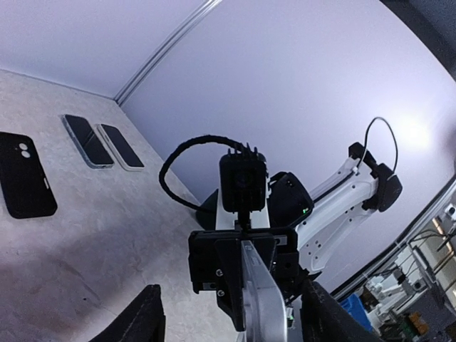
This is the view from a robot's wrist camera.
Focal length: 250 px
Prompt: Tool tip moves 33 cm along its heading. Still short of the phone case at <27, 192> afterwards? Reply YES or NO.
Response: NO

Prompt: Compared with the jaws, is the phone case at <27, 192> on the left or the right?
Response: From what I can see, left.

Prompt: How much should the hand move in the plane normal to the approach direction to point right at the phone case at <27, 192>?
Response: Shift 26.8 cm to the left and 5.2 cm down.

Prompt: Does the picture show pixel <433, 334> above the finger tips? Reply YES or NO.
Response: NO.

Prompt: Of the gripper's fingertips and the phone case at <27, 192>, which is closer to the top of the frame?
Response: The phone case at <27, 192> is nearer the top of the frame than the gripper's fingertips.

